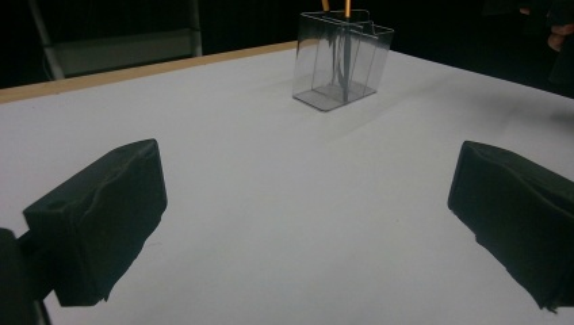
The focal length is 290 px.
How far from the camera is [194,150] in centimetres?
27.2

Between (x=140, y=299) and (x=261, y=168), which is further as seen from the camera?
(x=261, y=168)

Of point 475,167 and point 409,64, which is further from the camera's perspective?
point 409,64

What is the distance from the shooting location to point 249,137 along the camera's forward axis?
0.983ft

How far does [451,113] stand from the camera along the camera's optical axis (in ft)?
1.299

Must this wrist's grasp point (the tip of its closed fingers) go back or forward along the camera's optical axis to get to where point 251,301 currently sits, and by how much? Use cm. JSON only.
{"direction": "forward", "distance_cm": 5.3}

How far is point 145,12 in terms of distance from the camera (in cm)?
153.2

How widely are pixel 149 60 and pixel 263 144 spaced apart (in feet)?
5.421

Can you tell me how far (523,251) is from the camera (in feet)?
0.206

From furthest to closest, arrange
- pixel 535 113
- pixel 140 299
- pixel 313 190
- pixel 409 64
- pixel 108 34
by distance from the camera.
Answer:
pixel 108 34 → pixel 409 64 → pixel 535 113 → pixel 313 190 → pixel 140 299

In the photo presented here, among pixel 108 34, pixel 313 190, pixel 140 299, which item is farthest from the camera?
pixel 108 34

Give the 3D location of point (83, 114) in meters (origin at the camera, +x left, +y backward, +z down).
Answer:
(0.215, -0.307, -0.051)

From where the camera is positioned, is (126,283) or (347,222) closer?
(126,283)

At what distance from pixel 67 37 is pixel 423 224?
5.705ft

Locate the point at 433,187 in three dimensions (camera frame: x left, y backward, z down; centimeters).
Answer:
(-13.0, -25.9, 2.2)

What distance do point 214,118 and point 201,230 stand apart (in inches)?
6.31

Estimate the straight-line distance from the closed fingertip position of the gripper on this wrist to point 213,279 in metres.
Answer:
0.106

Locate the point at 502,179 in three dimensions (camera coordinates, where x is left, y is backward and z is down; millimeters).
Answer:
(-47, -64, 4)

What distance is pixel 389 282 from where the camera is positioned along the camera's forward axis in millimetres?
178

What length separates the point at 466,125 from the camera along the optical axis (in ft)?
1.212

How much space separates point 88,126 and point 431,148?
1.159ft

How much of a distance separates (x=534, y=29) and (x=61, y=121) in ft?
1.804

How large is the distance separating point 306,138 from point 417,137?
13.0cm

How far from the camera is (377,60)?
0.385m

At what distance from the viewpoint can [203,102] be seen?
1.167ft

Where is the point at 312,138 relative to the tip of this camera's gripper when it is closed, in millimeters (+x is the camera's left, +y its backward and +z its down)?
(-21, -201, -20)

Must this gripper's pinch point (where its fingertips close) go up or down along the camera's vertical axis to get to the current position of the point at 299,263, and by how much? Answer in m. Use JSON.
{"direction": "down", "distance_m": 0.068}
